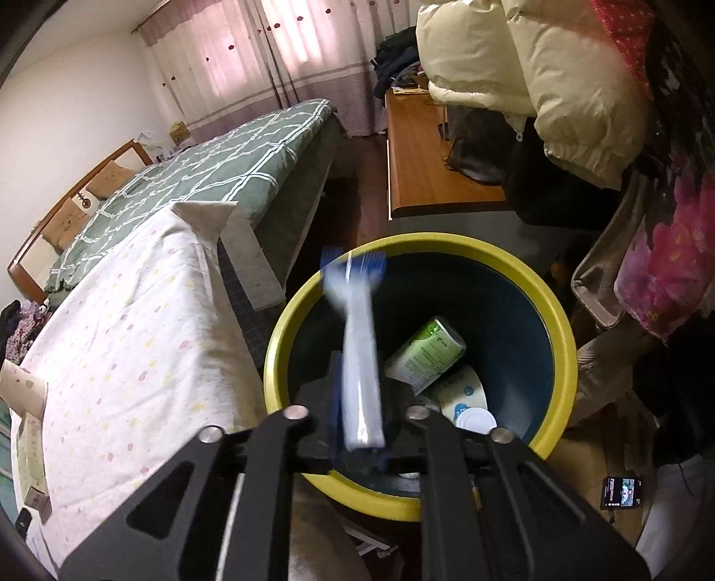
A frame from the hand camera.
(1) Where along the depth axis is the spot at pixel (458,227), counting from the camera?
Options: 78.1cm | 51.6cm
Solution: 51.6cm
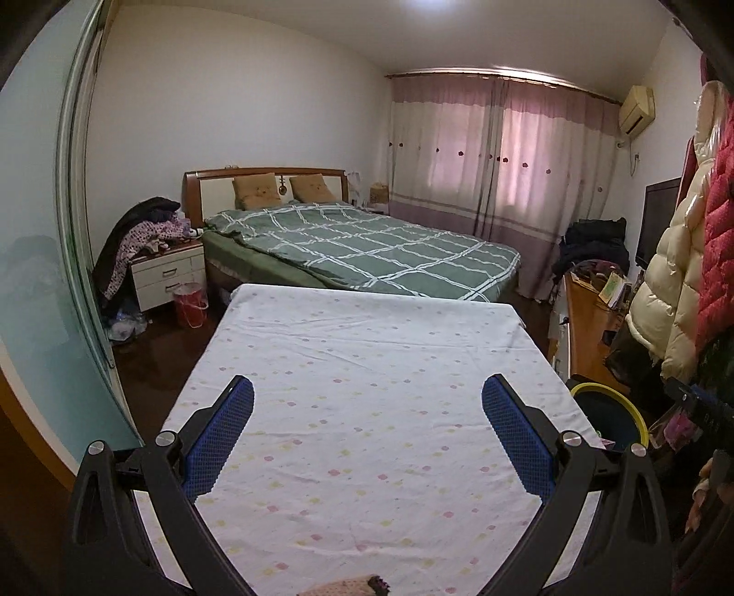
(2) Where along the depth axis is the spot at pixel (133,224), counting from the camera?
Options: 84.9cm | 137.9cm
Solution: 137.9cm
